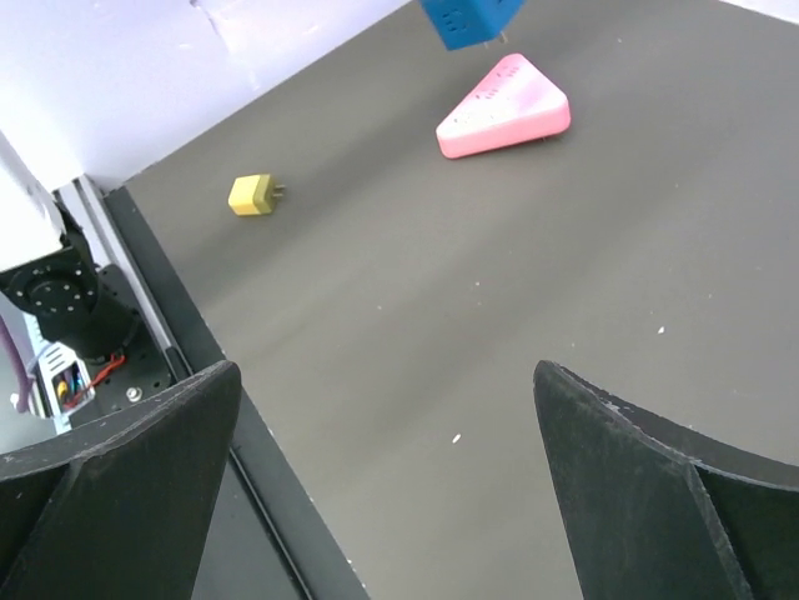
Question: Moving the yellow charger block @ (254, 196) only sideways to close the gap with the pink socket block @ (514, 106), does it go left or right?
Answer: right

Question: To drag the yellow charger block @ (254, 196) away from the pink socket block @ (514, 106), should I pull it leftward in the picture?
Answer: yes

